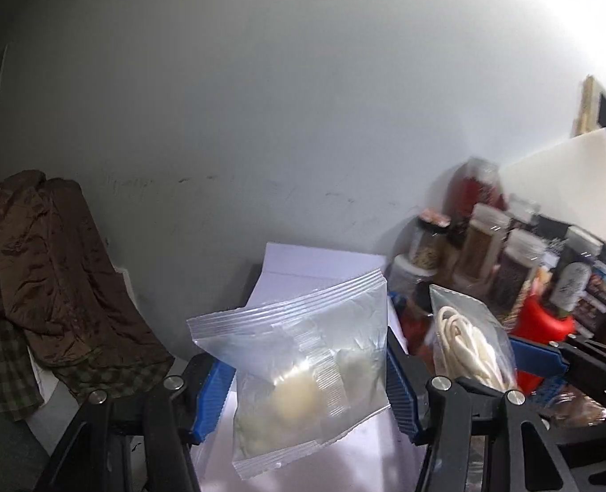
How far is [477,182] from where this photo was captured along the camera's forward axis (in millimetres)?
366

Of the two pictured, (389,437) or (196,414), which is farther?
(389,437)

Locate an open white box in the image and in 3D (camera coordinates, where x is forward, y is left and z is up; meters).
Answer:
(350, 469), at (0.215, -0.051, -0.236)

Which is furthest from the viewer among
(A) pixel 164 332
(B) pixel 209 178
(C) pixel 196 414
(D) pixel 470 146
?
(A) pixel 164 332

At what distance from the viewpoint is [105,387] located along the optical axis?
1.506ft

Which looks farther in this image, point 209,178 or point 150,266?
point 150,266

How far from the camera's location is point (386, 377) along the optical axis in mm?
101

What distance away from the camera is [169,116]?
0.47 meters

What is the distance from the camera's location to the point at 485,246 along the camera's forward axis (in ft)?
1.02

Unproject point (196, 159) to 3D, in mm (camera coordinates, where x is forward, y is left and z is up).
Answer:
(497, 212, 176)

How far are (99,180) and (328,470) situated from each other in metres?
0.79

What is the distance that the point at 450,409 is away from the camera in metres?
0.06

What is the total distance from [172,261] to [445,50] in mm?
724

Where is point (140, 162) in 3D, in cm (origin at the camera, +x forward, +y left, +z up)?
(52.3, 37.0, 19.5)

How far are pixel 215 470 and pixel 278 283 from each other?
306mm

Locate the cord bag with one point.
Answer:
(470, 349)

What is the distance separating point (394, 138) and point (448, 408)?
0.43 m

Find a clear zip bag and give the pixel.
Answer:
[310, 371]

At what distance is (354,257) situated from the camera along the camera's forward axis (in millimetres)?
488

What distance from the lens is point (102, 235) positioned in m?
0.64
